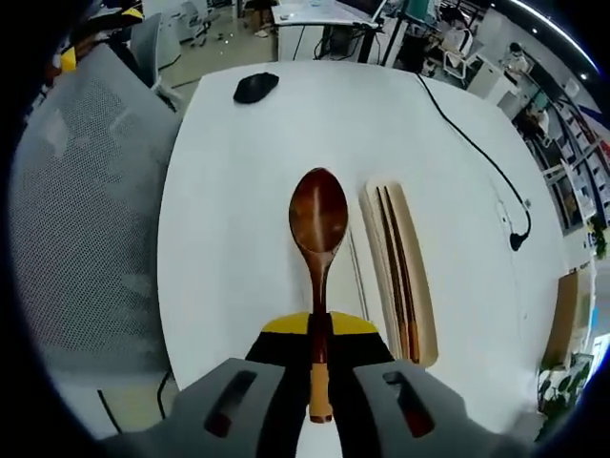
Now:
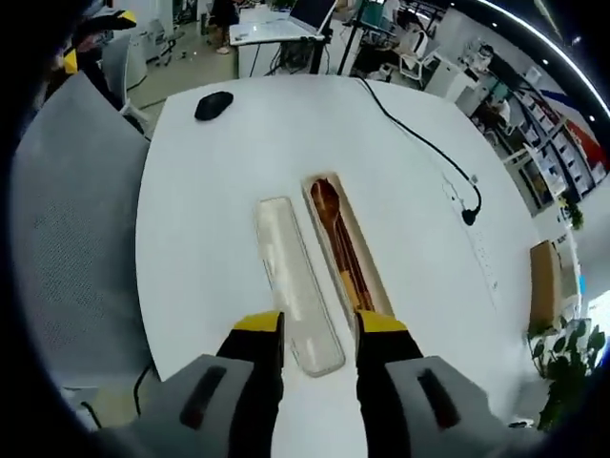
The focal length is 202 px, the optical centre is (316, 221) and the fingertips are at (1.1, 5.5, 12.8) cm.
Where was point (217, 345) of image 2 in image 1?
[245, 349]
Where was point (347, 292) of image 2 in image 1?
[394, 308]
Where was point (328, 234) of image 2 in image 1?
[385, 243]
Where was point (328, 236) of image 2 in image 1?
[385, 245]
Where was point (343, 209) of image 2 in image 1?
[400, 218]
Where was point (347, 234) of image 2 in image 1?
[401, 243]
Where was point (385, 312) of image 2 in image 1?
[427, 335]
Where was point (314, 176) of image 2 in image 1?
[375, 181]
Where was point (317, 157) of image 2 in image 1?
[369, 157]
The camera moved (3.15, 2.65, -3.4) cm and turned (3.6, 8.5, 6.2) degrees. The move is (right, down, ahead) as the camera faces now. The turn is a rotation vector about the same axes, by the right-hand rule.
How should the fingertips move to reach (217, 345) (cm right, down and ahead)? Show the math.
Same point in image 1: (245, 349)
Lens distortion: too large to triangulate
Estimated depth ≈ 18.3 cm
Right of the camera ≈ -11.6 cm
Down from the camera ≈ 14.6 cm
Offset = (right, down, depth) − fingertips = (-11.6, 14.6, 18.3) − (1.1, 5.5, 12.8) = (-12.7, 9.1, 5.5) cm
If I closed now, would that point be between the fingertips? no
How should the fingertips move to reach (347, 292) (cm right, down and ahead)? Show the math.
Same point in image 1: (394, 308)
Lens distortion: too large to triangulate
Estimated depth ≈ 23.1 cm
Right of the camera ≈ 3.7 cm
Down from the camera ≈ 8.5 cm
Offset = (right, down, depth) − fingertips = (3.7, 8.5, 23.1) − (1.1, 5.5, 12.8) = (2.6, 3.0, 10.3) cm
If I closed now, would that point be between the fingertips? no
